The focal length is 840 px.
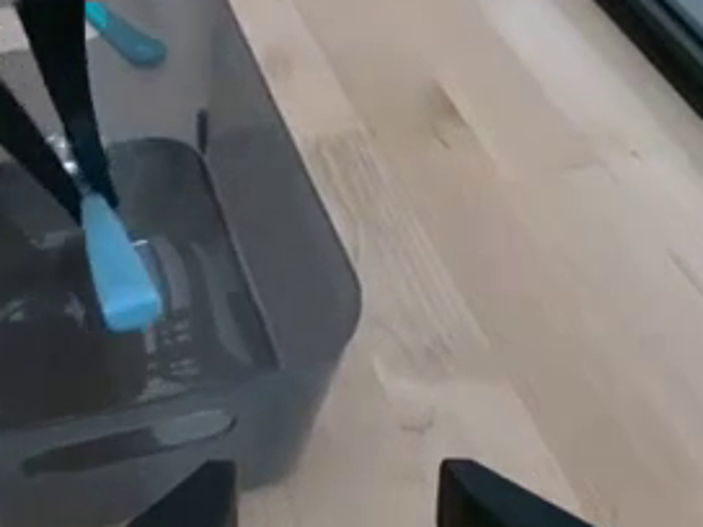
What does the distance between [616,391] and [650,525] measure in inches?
2.07

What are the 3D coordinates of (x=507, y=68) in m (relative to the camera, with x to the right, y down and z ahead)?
(0.075, -0.095, 0.438)

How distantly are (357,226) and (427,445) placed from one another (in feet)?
0.34

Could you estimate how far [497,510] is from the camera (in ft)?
0.29

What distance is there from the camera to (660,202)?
0.39 metres

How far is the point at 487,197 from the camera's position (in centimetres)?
37.7

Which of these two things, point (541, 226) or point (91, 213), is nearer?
point (91, 213)

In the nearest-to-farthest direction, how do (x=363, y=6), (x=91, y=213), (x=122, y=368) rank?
(x=91, y=213), (x=122, y=368), (x=363, y=6)

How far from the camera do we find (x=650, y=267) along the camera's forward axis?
0.36 meters

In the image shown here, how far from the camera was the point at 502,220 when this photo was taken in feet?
1.21

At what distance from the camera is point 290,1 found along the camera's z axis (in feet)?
1.50

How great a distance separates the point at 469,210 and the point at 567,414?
0.337ft

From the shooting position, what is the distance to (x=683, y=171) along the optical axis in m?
0.40

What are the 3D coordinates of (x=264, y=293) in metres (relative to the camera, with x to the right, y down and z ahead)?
(-0.034, 0.012, 0.317)

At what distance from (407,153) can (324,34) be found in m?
0.09

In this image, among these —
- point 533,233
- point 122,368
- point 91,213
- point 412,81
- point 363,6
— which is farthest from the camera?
point 363,6

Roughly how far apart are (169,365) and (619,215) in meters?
0.20

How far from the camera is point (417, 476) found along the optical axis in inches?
11.22

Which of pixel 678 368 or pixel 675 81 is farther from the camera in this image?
pixel 675 81

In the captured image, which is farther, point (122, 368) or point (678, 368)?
point (678, 368)

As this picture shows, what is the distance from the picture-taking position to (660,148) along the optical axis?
0.41 m

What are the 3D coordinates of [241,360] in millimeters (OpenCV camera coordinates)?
(-41, 36, 305)

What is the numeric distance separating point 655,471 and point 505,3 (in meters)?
0.28
